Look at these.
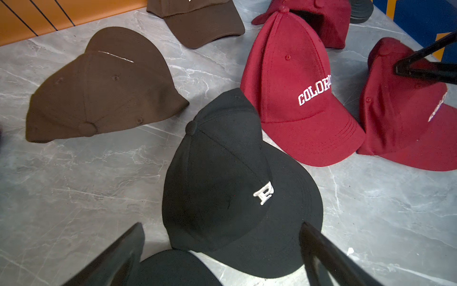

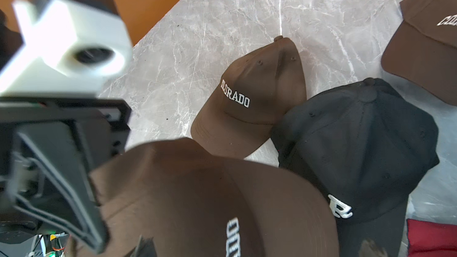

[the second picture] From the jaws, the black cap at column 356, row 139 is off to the right as seen in the photo.
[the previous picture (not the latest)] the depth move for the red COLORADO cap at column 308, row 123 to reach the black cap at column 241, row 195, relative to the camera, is closer
